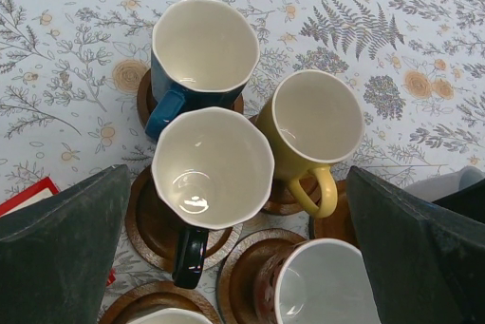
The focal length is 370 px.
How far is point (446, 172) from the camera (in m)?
0.448
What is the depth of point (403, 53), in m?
0.498
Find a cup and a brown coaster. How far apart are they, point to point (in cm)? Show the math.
Cup: at (206, 50), depth ≈ 31.5 cm
Brown coaster: at (242, 265), depth ≈ 34.0 cm
Offset in the image plane ≈ 19.3 cm
Depth offset = 34.0 - 31.5 = 2.5 cm
Distance = √(offset in the image plane² + depth offset²) = √(19.3² + 2.5²) = 19.5 cm
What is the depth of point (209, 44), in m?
0.312
